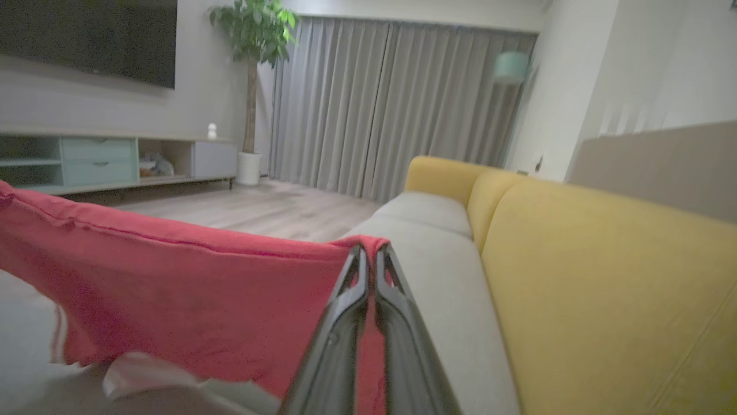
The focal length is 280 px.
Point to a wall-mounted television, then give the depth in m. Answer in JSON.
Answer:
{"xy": [86, 40], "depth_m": 1.688}

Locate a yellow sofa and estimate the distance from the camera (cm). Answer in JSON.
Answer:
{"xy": [576, 276], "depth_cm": 46.0}

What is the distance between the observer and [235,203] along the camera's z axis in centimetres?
252.5

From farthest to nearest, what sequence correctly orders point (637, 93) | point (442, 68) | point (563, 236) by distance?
point (442, 68) > point (637, 93) > point (563, 236)

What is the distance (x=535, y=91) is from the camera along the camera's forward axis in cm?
245.4

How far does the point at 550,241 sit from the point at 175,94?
121.34 inches

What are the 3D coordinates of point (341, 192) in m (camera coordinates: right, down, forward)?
(-0.376, -0.507, 3.815)

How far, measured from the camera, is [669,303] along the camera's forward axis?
0.939 feet

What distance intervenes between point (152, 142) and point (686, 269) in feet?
10.34

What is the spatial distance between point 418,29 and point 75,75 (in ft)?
10.16

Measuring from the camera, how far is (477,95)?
3134 mm

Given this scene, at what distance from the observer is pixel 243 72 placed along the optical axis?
3.18 meters

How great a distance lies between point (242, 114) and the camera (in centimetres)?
331.9

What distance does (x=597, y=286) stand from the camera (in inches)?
15.79

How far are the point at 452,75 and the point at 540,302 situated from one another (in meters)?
3.25

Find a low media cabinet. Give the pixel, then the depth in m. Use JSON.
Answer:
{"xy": [98, 159], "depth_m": 1.751}

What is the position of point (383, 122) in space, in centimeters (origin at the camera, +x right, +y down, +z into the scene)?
(17.8, -131.9, 346.2)

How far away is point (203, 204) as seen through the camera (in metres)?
2.32

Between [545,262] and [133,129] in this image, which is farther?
[133,129]

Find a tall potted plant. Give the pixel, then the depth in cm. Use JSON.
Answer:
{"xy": [254, 35], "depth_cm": 272.1}

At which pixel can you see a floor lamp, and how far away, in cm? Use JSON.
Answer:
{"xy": [511, 67], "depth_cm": 247.6}

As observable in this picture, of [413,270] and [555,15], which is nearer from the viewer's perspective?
[413,270]
